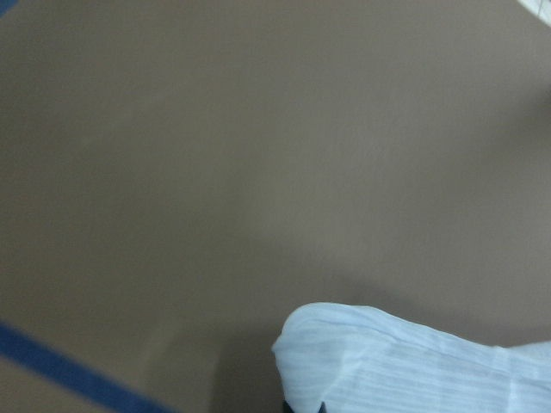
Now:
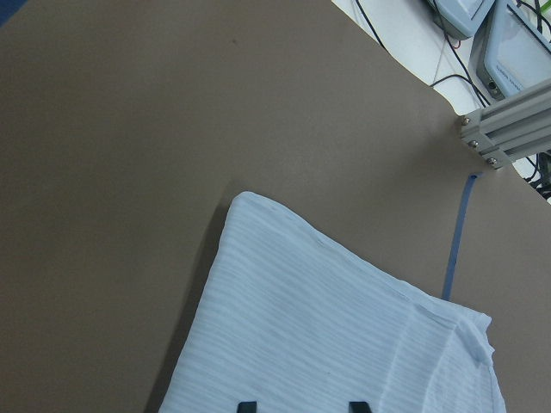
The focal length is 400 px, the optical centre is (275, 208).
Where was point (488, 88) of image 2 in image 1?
out of view
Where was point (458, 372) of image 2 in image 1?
out of view
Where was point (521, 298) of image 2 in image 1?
out of view
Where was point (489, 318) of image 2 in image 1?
out of view
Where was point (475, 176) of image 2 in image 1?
out of view
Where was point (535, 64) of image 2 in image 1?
out of view
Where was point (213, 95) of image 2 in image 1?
[284, 87]
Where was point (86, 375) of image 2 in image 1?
out of view
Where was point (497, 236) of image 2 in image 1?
out of view
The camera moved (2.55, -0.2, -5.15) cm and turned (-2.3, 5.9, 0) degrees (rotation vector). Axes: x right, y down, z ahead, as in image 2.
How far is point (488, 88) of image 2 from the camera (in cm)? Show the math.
Match in image 1: out of view, so can't triangulate
Estimated depth ≈ 67.8 cm
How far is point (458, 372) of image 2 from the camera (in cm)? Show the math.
Match in image 1: out of view, so can't triangulate
Estimated depth ≈ 35.4 cm
